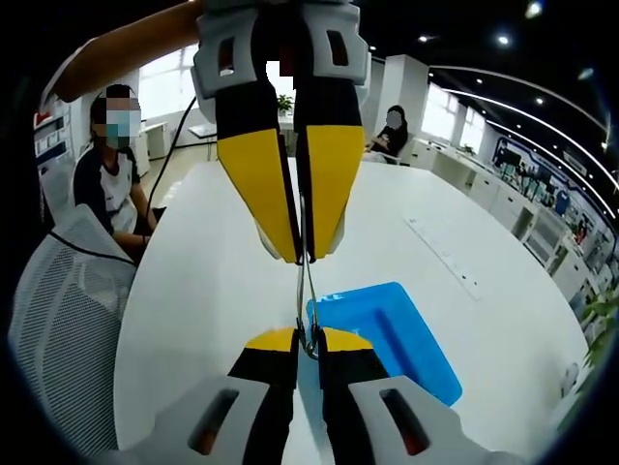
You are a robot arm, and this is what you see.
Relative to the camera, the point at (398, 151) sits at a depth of 2054 millimeters.
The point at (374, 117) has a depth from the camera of 3870 millimeters.
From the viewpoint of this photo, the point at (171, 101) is 2816 millimeters away.
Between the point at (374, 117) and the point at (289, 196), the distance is 4844 millimeters.
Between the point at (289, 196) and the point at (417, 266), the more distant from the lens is the point at (417, 266).
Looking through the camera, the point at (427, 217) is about 509 millimeters away.
